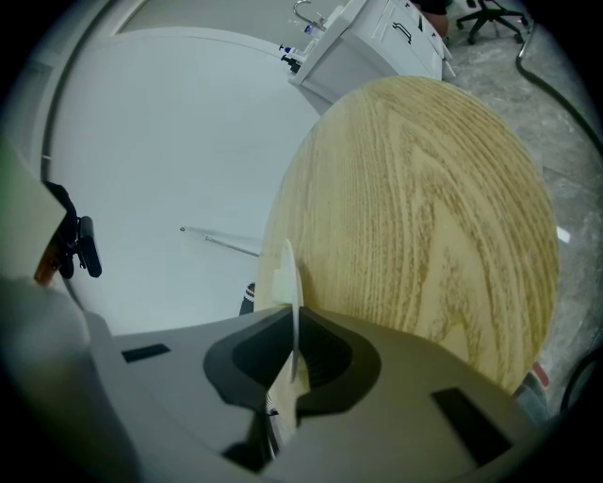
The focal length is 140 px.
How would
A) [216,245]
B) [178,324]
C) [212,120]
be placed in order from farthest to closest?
[178,324] → [216,245] → [212,120]

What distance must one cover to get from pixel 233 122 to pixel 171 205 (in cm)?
57.4

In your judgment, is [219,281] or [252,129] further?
[219,281]

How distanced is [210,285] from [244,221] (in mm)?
563

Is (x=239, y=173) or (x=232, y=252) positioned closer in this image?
(x=239, y=173)

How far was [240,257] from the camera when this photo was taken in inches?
35.92

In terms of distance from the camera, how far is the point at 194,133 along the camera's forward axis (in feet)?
1.779

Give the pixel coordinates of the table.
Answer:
(424,199)

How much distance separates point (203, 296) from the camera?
3.097ft

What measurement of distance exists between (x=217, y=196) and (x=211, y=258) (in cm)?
40.3

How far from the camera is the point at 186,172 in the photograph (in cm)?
61.0

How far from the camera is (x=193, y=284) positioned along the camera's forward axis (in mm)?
880

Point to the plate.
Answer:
(293, 284)

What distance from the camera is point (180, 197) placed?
651 mm

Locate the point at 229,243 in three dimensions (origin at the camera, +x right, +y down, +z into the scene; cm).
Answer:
(-44.8, 2.8, 84.6)

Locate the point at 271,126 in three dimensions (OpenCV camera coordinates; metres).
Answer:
(-0.156, -0.612, 0.652)

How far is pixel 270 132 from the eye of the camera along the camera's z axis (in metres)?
0.665

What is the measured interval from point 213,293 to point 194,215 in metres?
0.612

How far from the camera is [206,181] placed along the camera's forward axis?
0.670m
